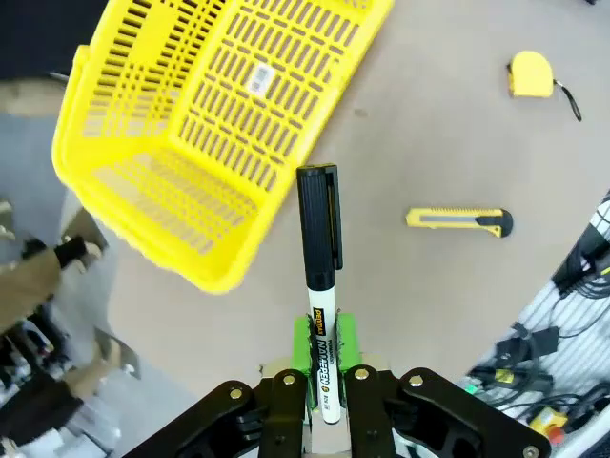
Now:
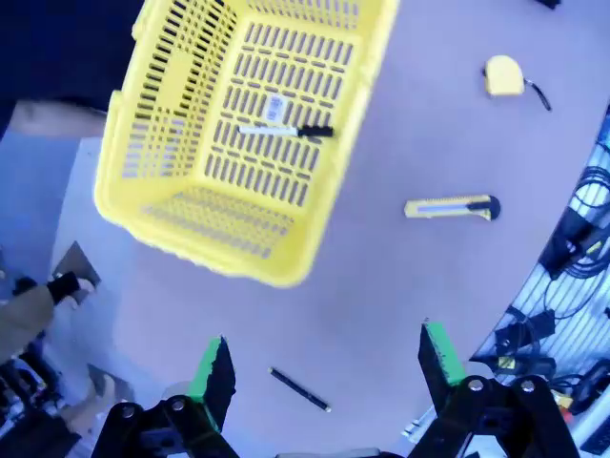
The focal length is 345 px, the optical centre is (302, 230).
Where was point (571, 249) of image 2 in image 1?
[585, 267]
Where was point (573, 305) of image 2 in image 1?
[579, 325]
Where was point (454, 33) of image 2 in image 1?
[478, 21]
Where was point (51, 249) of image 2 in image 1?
[61, 211]
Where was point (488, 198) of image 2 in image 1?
[500, 213]
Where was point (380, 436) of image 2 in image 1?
hidden
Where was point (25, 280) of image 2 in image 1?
[34, 242]
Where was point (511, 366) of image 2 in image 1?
[508, 380]
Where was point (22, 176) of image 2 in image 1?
[34, 139]
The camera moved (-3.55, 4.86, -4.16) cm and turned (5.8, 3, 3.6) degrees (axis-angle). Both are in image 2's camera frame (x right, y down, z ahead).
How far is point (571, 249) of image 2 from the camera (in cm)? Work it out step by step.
In image 1: (585, 267)
Lens distortion: too large to triangulate
Depth by eye ≈ 55.3 cm
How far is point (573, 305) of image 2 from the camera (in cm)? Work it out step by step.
In image 1: (579, 325)
Lens distortion: too large to triangulate
Depth by eye ≈ 59.4 cm
